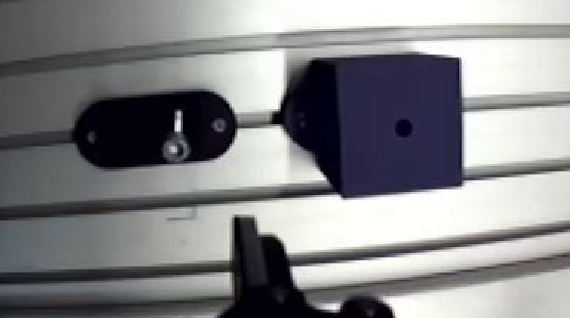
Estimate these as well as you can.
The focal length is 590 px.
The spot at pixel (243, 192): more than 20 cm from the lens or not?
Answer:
Yes
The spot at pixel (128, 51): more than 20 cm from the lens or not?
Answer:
Yes
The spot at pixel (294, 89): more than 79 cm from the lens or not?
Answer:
No
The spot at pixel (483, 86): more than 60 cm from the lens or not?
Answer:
No
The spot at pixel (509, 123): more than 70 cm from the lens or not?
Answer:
No
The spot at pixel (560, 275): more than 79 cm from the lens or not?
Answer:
No
